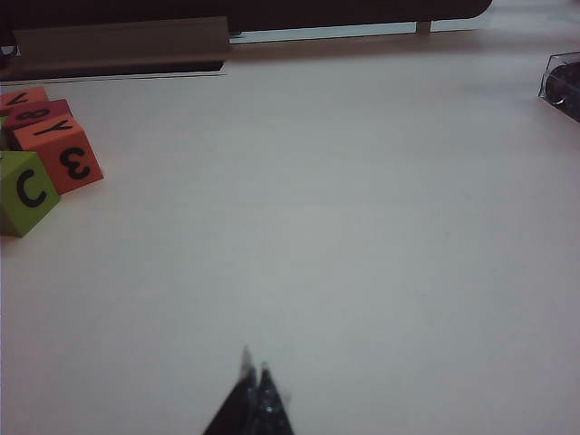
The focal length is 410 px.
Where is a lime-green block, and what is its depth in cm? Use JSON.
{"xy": [29, 192], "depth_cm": 33.4}
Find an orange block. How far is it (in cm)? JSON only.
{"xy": [59, 140], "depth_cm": 35.5}
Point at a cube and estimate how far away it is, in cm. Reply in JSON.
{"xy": [29, 113], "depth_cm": 40.4}
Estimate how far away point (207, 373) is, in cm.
22.4
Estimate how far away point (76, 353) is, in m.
0.240
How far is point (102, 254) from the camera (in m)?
0.307
